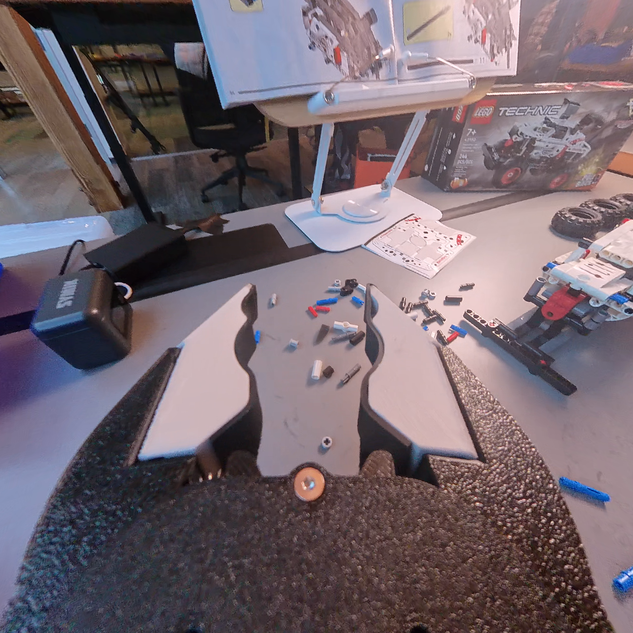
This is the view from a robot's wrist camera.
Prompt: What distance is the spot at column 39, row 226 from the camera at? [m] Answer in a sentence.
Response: The spot at column 39, row 226 sits about 0.94 meters away.

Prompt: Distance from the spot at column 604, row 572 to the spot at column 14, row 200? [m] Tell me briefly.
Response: roughly 3.60 meters

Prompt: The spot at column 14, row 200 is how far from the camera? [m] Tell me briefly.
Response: Close to 2.24 meters.

